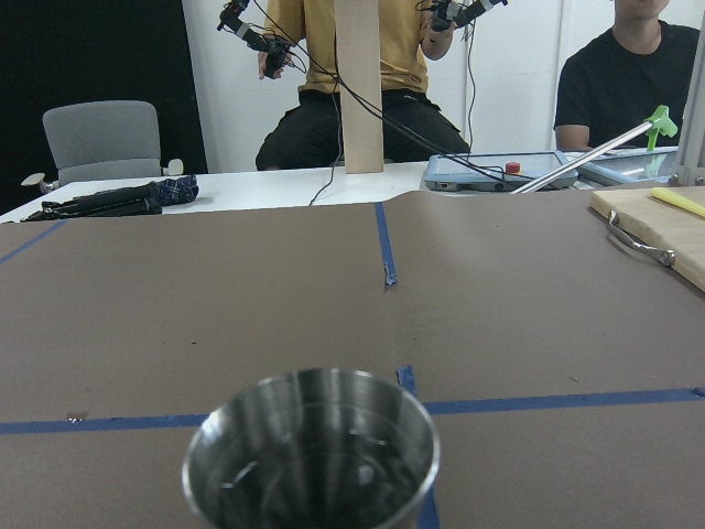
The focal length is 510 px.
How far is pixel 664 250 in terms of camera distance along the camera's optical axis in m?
0.410

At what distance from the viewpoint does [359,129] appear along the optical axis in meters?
0.952

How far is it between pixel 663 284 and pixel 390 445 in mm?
274

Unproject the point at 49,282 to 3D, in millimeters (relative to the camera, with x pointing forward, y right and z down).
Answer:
(435, -259, 13)

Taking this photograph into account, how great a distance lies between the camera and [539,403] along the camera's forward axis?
0.276 metres

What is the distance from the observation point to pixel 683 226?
432mm

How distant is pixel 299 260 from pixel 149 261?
0.452ft

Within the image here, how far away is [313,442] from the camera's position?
230mm

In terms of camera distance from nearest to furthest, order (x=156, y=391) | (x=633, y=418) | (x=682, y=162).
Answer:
(x=633, y=418) < (x=156, y=391) < (x=682, y=162)

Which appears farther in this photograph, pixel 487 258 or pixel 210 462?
pixel 487 258

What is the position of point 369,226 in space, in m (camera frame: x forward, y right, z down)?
(0.509, 0.016, -0.041)

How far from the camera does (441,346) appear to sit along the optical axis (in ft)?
1.078

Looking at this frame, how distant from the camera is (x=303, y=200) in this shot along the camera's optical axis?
88.4 cm

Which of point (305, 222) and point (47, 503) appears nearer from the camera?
point (47, 503)

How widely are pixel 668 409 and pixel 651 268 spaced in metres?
0.171

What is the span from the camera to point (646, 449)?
0.246m

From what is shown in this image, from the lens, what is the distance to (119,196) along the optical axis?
2.590 ft

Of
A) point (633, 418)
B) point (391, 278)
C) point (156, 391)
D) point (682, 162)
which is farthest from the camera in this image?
point (682, 162)

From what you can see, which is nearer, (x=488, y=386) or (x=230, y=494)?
(x=230, y=494)

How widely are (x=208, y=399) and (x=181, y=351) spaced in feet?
0.190

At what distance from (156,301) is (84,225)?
221mm

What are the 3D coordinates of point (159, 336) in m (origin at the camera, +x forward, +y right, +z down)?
(0.355, -0.134, 0.048)

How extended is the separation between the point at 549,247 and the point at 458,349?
176 millimetres
